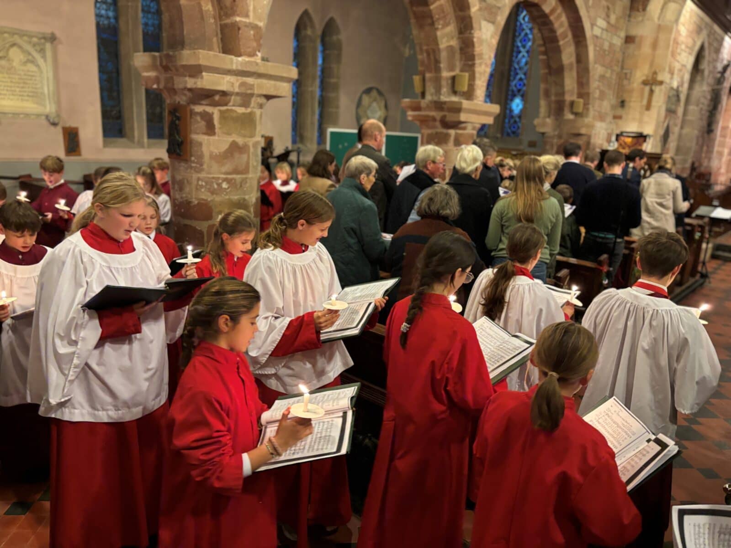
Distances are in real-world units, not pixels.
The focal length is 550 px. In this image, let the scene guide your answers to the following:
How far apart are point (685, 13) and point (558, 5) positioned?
6.36 m

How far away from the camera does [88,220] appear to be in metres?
2.79

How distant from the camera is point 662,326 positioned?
105 inches

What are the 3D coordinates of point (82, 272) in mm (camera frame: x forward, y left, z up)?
(2346, 1212, 5)

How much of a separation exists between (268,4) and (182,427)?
4284 millimetres

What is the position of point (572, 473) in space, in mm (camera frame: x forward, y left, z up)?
(1704, -643, -622)

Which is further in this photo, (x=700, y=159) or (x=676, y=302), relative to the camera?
(x=700, y=159)

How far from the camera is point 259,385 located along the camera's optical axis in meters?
2.71

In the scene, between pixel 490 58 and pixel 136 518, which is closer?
pixel 136 518

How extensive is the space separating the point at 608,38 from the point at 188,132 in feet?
34.6

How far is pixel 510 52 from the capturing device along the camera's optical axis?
16.3m

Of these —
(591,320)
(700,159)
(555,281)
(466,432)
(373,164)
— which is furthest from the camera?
(700,159)

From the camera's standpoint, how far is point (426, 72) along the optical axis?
8211 mm

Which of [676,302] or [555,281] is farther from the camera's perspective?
[676,302]

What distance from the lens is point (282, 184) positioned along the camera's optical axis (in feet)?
26.2

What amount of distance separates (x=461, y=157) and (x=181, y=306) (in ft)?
9.44

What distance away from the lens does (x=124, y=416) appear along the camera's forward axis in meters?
2.47

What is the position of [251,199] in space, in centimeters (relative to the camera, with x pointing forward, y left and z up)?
(535, 112, 73)

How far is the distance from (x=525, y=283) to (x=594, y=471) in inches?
54.3

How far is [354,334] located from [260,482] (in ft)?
2.30

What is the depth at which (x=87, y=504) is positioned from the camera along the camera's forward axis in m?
2.47

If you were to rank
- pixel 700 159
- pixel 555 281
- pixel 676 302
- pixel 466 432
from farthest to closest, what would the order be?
pixel 700 159 → pixel 676 302 → pixel 555 281 → pixel 466 432

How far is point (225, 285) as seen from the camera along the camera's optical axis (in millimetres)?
1905
